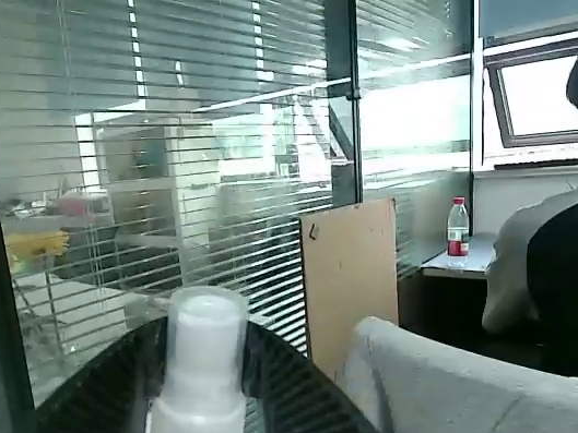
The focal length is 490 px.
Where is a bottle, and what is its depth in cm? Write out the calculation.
Position in the image: (458, 223)
Endpoints: (458, 196), (458, 267)
Apparent size = 267 - 196 = 71 px
Physical size: about 23.7 cm
Depth = focal length * physical size / apparent size = 490 * 23.7 / 71 = 163.6 cm
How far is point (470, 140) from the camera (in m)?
1.777
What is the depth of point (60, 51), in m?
0.688
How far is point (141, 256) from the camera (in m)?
0.812
